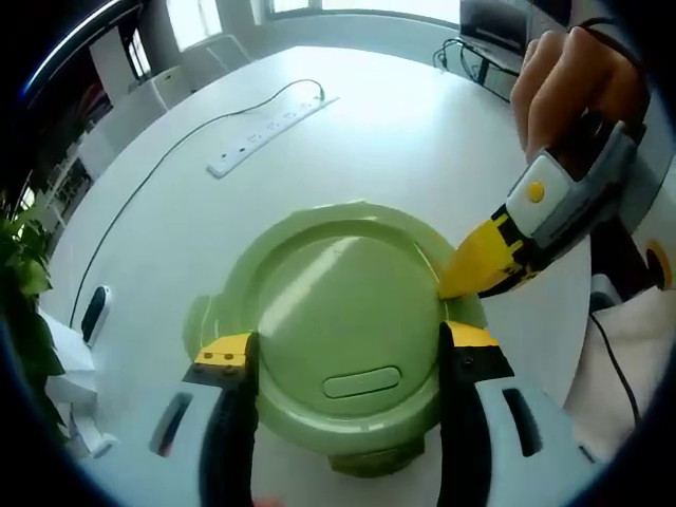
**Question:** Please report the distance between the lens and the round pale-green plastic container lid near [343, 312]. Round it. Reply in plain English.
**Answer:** Relative to the camera, the round pale-green plastic container lid near [343, 312] sits at a depth of 13 cm.

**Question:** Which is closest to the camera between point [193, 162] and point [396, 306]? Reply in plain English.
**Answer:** Comparing point [193, 162] with point [396, 306], the nearer to the camera is point [396, 306].

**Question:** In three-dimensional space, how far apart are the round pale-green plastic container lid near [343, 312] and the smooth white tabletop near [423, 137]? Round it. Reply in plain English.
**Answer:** The real-world distance between the round pale-green plastic container lid near [343, 312] and the smooth white tabletop near [423, 137] is approximately 31 cm.

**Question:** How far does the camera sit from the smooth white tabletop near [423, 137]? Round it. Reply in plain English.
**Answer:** The smooth white tabletop near [423, 137] appears at a camera distance of 31 cm.

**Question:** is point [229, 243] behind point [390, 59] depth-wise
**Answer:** Nope

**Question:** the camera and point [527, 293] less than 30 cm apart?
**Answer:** Yep

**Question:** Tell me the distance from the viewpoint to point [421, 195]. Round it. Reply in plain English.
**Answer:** Looking through the camera, point [421, 195] is about 25 cm away.

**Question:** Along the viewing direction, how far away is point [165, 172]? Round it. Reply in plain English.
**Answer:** The camera sees point [165, 172] at a depth of 32 cm.

